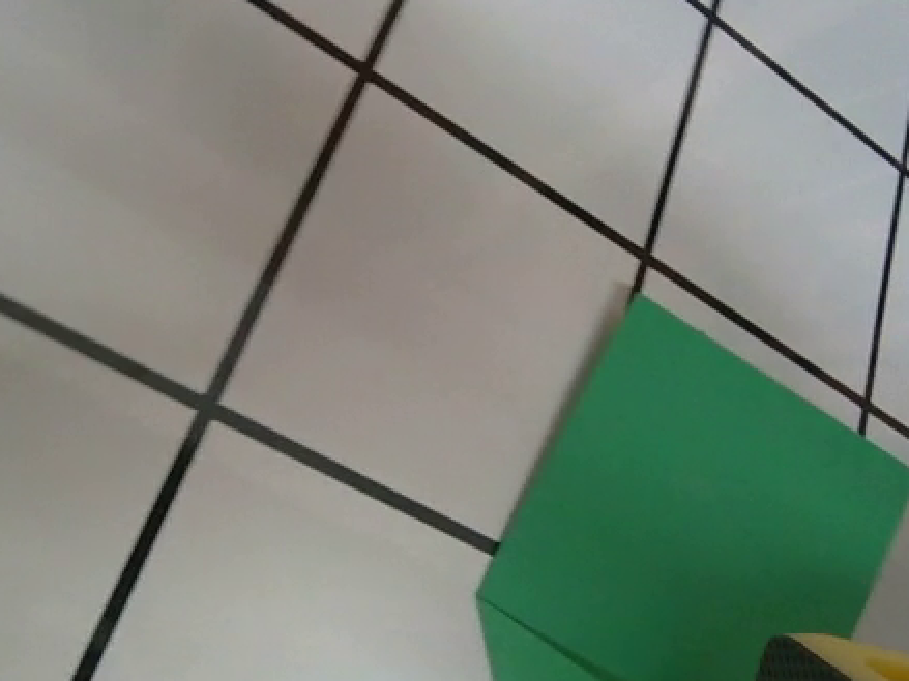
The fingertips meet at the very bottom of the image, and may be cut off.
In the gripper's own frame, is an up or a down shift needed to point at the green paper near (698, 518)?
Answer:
Down.
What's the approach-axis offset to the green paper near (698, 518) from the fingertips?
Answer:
12.1 cm.
